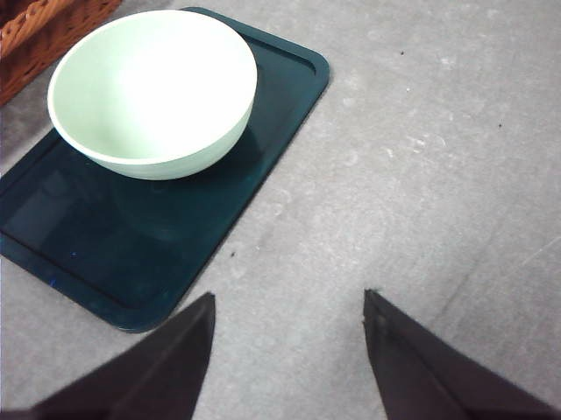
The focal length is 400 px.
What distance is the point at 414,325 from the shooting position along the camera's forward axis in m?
0.10

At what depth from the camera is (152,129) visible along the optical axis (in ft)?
1.01

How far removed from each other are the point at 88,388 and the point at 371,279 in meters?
0.21

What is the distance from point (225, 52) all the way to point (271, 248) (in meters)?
0.15

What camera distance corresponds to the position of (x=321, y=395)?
23.2cm

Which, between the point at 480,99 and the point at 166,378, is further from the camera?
the point at 480,99

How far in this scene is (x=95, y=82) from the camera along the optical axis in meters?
0.29

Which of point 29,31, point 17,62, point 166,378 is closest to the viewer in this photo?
point 166,378

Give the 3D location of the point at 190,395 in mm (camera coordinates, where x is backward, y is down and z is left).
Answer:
(-101, 47, 25)

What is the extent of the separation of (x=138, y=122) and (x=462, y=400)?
0.968 feet

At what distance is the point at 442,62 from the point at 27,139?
13.88 inches

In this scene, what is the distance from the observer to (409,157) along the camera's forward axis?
30.9cm

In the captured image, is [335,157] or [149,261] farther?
[335,157]

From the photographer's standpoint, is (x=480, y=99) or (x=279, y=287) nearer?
(x=279, y=287)

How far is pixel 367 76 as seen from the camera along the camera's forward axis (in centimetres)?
34.8

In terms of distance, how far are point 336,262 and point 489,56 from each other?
9.72 inches

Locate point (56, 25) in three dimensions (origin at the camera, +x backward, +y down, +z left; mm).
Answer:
(-323, -149, 188)

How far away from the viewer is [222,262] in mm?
268

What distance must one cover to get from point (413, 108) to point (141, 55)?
220 mm

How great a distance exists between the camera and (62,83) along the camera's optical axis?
0.26 meters

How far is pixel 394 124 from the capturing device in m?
0.32

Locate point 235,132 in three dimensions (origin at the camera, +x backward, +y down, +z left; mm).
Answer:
(-253, -49, 34)

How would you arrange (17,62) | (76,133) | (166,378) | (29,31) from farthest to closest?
(17,62)
(29,31)
(76,133)
(166,378)
